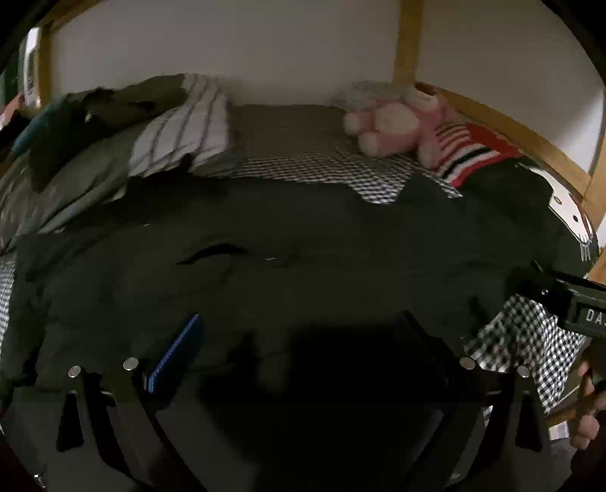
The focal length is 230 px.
**What's the distance to point (197, 96) from the camera position? Roughly is fine.**
about 0.57 m

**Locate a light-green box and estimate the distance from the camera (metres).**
no light-green box visible

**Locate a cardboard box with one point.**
not in view

**Is a pink plush toy in the frame? Answer yes or no.**
yes

**How much distance separates the camera from the striped pillow @ (178, 133)? Roughly is fine.**
about 0.36 m

**What depth does the camera see the large dark green garment @ (303, 257) at? Roughly is fine.**
about 0.23 m

**Ranking point (246, 277) and point (459, 209) by distance from the camera, which comes out farther?**
point (459, 209)

**How long would a straight line from the red striped cloth @ (474, 151) to point (238, 93) be? Roughly is fine.**
about 0.96 m

